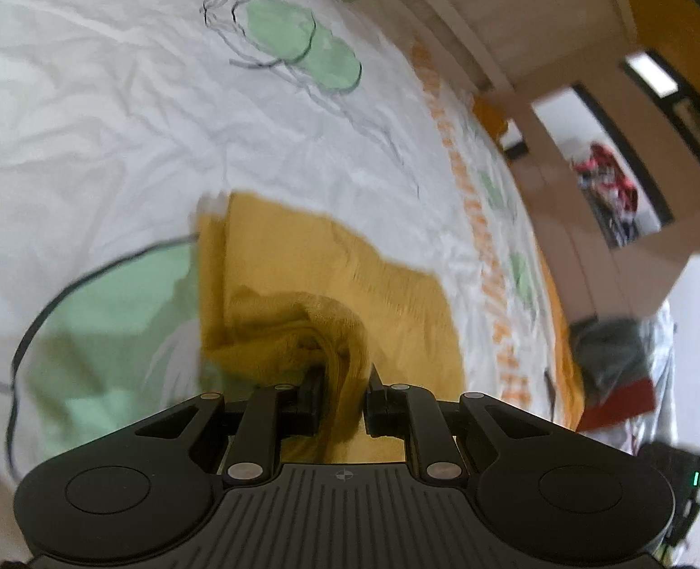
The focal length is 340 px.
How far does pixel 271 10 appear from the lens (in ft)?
1.251

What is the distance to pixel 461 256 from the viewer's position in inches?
19.08

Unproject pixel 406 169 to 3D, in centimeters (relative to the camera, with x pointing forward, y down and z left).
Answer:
(45.5, -16.4, -8.1)

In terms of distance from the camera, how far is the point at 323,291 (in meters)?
0.205

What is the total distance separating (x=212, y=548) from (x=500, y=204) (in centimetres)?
93.9

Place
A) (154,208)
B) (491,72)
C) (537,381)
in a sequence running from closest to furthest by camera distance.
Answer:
(154,208) < (537,381) < (491,72)

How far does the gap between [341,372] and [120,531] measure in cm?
9.5

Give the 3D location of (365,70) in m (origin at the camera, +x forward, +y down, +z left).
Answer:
(0.511, -0.382, -0.029)

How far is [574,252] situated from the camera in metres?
0.909

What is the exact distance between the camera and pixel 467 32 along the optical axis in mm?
980

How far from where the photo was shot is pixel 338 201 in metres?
0.317

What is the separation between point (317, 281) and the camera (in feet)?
0.670

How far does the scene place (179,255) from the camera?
17.7 cm

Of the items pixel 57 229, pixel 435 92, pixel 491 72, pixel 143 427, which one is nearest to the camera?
pixel 143 427

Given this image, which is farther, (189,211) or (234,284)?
(189,211)

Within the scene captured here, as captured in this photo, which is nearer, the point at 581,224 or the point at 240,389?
the point at 240,389

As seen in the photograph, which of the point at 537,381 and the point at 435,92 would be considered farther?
the point at 435,92

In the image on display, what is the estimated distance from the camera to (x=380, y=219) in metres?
0.355

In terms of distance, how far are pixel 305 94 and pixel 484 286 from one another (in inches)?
15.25

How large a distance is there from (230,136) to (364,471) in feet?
0.866

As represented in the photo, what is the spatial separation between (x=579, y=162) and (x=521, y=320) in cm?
145.8

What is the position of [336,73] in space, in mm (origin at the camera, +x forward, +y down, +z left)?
(430, -314, 18)

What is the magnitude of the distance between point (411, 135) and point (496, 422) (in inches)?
21.22
